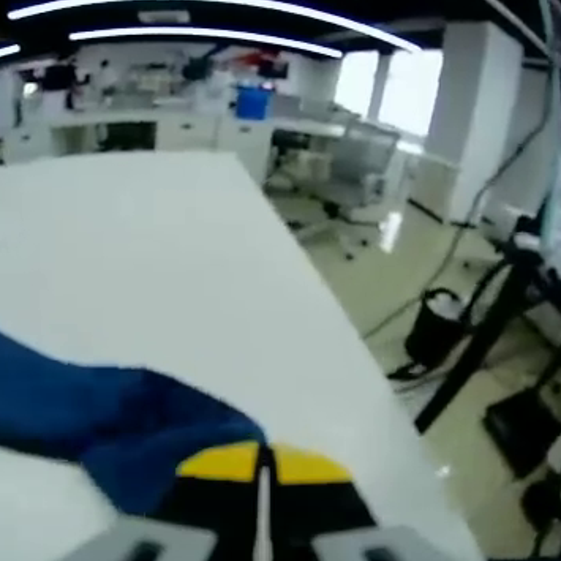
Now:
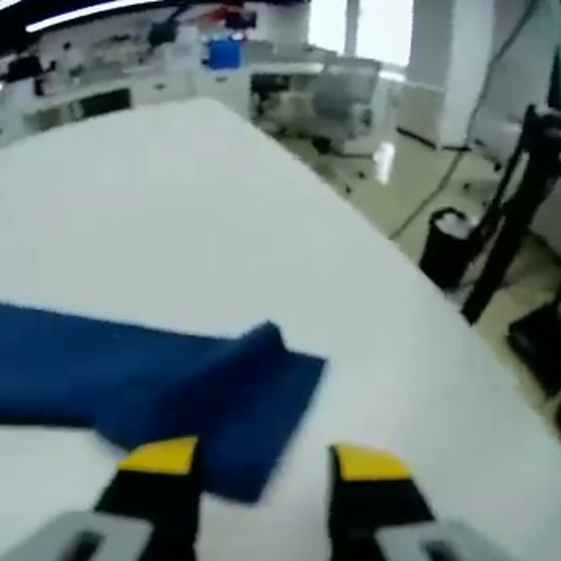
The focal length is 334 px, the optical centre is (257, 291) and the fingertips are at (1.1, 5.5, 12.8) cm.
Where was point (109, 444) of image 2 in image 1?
[93, 483]
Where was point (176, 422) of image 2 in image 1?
[154, 473]
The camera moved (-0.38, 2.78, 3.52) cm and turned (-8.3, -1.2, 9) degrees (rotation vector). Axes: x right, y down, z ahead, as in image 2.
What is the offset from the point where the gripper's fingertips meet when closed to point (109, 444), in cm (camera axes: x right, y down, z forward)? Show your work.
In image 1: (93, 483)
Lens distortion: too large to triangulate
Depth by eye ≈ 14.0 cm
Right of the camera ≈ -7.2 cm
Down from the camera ≈ 7.5 cm
From the fingertips = (right, down, depth) - fingertips = (-7.2, 7.5, 14.0) - (1.1, 5.5, 12.8) = (-8.3, 2.0, 1.2) cm
Is that point where the fingertips would close? no
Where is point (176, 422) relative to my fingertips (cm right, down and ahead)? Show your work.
In image 1: (154, 473)
Lens distortion: too large to triangulate
Depth by eye ≈ 13.6 cm
Right of the camera ≈ -3.6 cm
Down from the camera ≈ 5.8 cm
From the fingertips = (right, down, depth) - fingertips = (-3.6, 5.8, 13.6) - (1.1, 5.5, 12.8) = (-4.7, 0.3, 0.8) cm
Is that point where the fingertips would close? maybe
